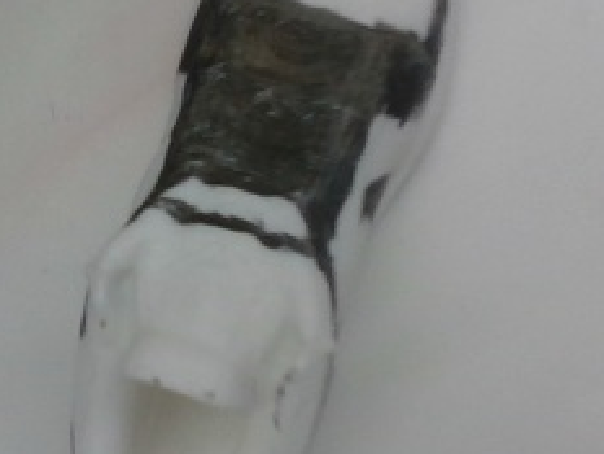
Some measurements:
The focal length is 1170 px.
Question: The shoe located at (260, 219) is less than 120 mm from camera, true?
Answer: no

Question: The spot at (149, 315) is less than 400 mm from camera, true?
Answer: yes

Question: The spot at (307, 84) is less than 400 mm from camera, true?
Answer: yes

Question: The spot at (164, 382) is less than 100 mm from camera, true?
Answer: no

Question: The spot at (524, 418) is less than 100 mm from camera, true?
Answer: no

